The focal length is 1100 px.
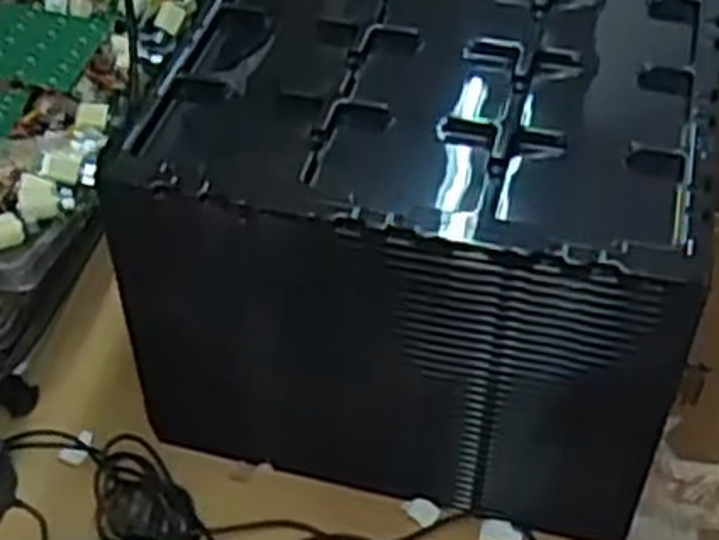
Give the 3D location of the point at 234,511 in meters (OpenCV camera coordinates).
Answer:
(-0.084, 0.161, 0.730)

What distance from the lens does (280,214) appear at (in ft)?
1.935

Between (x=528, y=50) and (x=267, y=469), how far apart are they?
0.328m

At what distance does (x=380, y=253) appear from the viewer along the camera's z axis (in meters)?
0.592

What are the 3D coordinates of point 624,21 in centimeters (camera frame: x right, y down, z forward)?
(17.3, -16.3, 73.0)

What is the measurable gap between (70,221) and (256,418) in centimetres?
17.9

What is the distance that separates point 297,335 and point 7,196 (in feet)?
0.697

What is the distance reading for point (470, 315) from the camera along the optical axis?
0.614m

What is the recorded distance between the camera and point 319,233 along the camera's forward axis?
592mm

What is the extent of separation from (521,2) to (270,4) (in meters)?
0.168

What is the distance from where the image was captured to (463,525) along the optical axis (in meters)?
0.726

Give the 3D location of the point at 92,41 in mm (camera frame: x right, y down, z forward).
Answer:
(-200, -171, 809)

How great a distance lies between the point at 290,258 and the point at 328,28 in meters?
0.182

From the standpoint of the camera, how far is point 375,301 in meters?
0.625

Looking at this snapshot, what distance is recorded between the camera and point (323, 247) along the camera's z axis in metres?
0.599

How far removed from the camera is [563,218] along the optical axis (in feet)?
2.765

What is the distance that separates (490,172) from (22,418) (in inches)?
15.43

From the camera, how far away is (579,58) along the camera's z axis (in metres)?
0.688
